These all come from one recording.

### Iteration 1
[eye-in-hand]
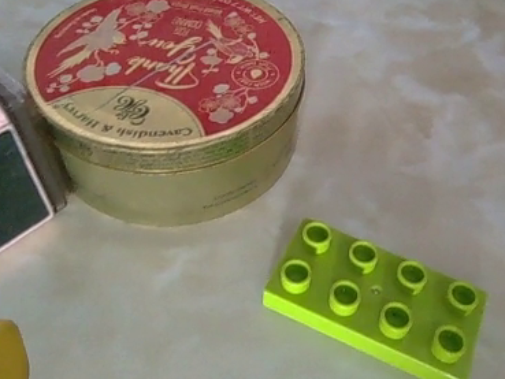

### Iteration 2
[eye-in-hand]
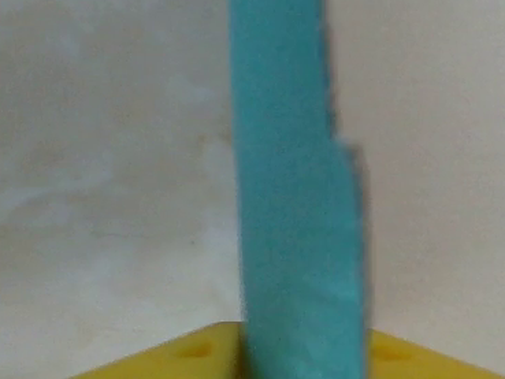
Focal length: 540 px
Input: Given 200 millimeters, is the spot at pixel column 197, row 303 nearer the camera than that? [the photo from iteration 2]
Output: Yes.
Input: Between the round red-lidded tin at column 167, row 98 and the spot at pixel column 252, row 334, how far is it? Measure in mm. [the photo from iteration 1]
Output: 80 millimeters.
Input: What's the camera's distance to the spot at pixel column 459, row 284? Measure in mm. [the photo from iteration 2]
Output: 137 millimeters.
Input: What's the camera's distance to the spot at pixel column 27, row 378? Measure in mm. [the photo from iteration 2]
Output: 140 millimeters.
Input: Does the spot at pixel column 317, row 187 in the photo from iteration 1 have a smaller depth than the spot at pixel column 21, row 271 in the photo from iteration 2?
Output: No.
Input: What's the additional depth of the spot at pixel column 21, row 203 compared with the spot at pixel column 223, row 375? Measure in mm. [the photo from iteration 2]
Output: 56 millimeters.
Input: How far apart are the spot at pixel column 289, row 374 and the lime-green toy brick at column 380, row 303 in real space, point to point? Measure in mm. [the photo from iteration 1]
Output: 34 millimeters.
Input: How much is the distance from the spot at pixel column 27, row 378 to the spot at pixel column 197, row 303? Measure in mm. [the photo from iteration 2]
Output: 46 millimeters.
